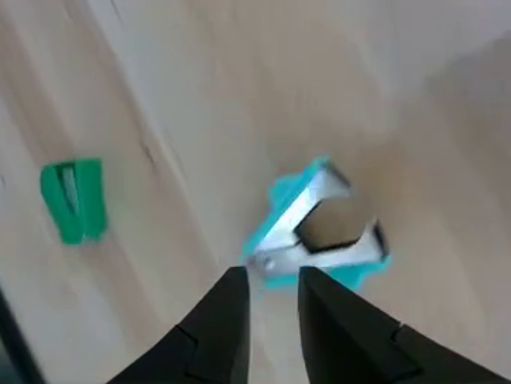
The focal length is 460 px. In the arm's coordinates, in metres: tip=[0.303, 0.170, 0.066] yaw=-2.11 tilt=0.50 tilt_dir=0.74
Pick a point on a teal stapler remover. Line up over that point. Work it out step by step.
Teal stapler remover: pixel (281, 260)
Going straight down, the gripper lands at: (356, 228)
Offset right in the image ≈ -0.025 m
Offset up in the image ≈ -0.013 m
Image right, in the arm's axes = (cos(yaw), sin(yaw)) = (cos(-2.11), sin(-2.11)) = (-0.513, -0.858)
Image up, in the arm's axes = (-sin(yaw), cos(yaw)) = (0.858, -0.513)
Move = offset right * image right + offset up * image up = -0.025 * (-0.513, -0.858) + (-0.013) * (0.858, -0.513) = (0.002, 0.028) m
New position = tip + move = (0.303, 0.170) + (0.002, 0.028) = (0.305, 0.198) m
Length of the move = sqrt(0.002^2 + 0.028^2) = 0.028 m
Already lined up (within 0.02 m)? 0.028 >= 0.02, so no
